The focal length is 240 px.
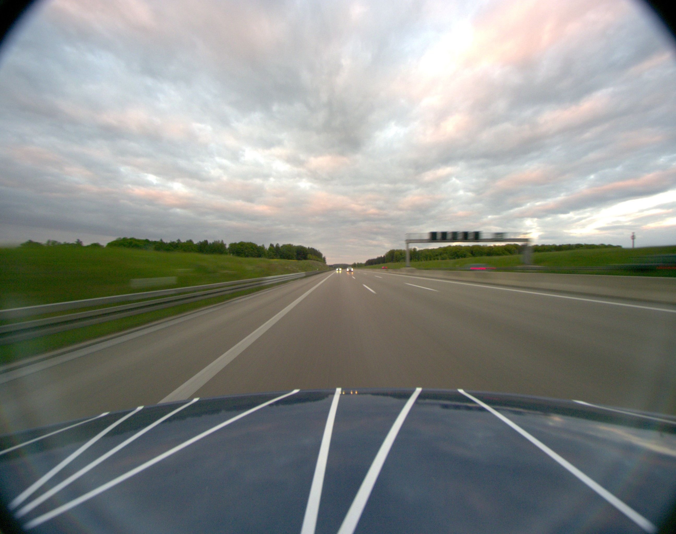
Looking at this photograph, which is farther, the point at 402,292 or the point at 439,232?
the point at 439,232

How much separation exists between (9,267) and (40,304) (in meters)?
2.97

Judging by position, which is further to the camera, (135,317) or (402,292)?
(402,292)

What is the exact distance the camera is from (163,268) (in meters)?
14.8

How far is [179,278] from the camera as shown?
46.4 ft

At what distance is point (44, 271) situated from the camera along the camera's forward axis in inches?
364

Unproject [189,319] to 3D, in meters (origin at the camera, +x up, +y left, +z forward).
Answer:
(-1.72, 5.19, 8.24)

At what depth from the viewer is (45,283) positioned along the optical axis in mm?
8330

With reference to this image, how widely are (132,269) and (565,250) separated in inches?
2127

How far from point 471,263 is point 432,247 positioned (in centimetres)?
2744

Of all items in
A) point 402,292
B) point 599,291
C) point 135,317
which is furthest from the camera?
point 402,292

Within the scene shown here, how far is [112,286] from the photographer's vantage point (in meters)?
10.5

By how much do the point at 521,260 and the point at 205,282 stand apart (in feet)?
171

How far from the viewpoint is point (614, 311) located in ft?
23.8

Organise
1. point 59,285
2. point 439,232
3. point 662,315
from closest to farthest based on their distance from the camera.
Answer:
point 662,315, point 59,285, point 439,232

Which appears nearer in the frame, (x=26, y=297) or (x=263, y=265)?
(x=26, y=297)

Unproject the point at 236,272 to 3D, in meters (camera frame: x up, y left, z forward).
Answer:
(-0.29, 9.47, 21.83)

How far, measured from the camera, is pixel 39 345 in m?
4.22

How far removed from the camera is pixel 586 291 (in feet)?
32.5

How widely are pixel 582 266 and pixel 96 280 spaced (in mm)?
47953

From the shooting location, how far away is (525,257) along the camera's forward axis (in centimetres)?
4058

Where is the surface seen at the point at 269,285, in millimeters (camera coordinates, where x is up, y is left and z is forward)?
(-1255, 5496, 18743)

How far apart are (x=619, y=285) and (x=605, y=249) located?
35677 millimetres
